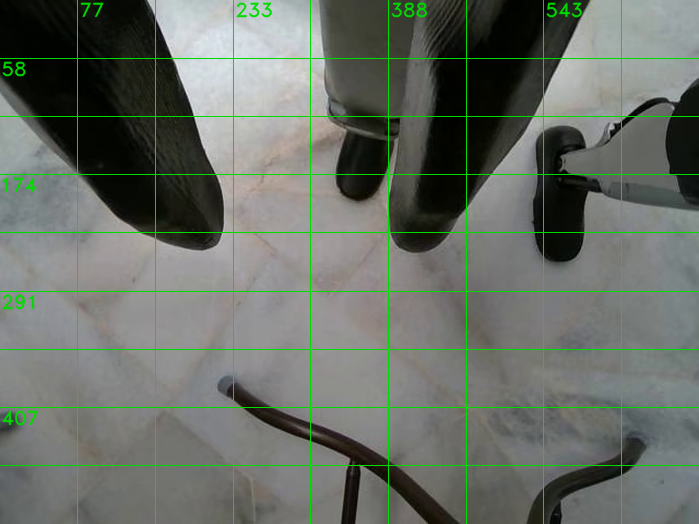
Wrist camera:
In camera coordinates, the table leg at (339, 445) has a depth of 53.4 cm.
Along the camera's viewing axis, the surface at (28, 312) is 65.9 cm out.
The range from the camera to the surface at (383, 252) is 65.3 cm.
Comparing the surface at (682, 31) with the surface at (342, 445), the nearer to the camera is the surface at (342, 445).
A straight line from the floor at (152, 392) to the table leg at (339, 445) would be 31.1 cm long.
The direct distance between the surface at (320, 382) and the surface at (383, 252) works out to 21.4 cm.
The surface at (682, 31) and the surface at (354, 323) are 64.4 cm apart.
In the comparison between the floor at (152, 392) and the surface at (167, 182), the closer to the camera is the surface at (167, 182).
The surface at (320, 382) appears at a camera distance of 65.9 cm.
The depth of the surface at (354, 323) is 65.6 cm.
